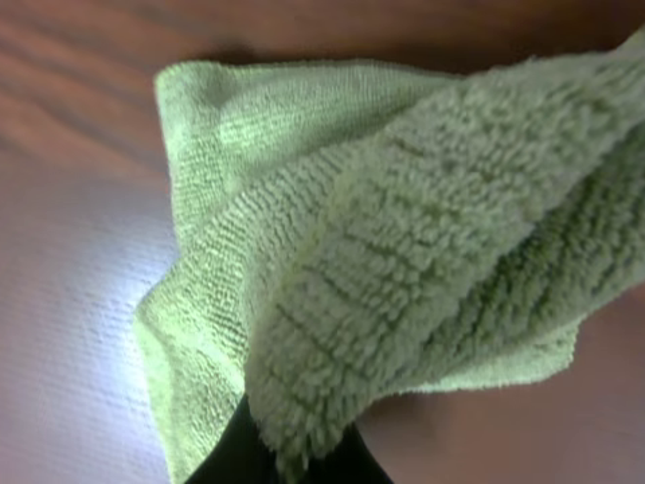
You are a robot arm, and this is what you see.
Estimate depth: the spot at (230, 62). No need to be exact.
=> About 15 centimeters.
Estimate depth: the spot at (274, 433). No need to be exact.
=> About 6 centimeters.
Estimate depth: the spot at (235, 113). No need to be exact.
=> About 14 centimeters.
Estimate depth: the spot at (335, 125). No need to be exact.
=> About 14 centimeters.
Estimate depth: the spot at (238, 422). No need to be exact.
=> About 7 centimeters.
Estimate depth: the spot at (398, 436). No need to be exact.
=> About 17 centimeters.
